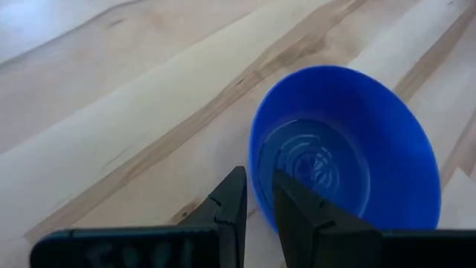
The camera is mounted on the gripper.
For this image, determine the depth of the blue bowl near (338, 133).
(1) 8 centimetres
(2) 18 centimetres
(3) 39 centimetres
2
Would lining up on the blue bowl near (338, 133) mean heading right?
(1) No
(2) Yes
2
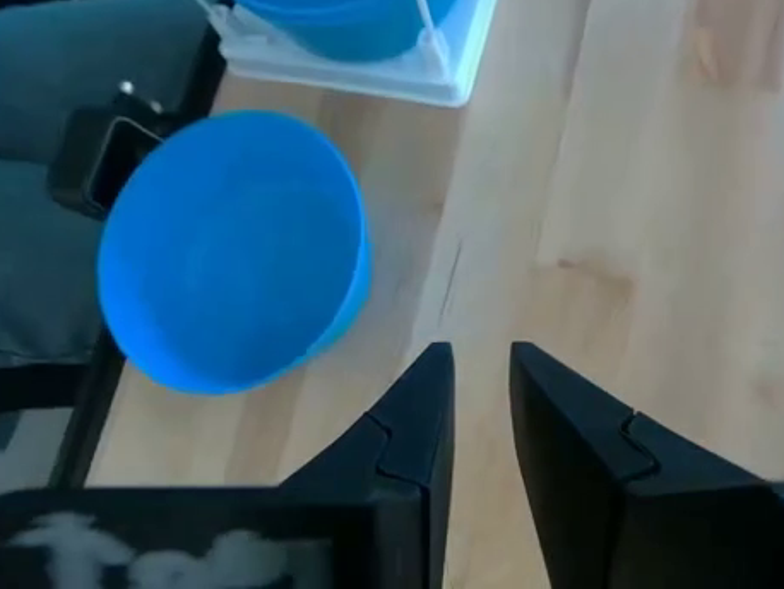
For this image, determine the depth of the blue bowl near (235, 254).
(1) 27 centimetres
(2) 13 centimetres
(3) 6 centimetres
1
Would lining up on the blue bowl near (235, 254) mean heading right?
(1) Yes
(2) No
2
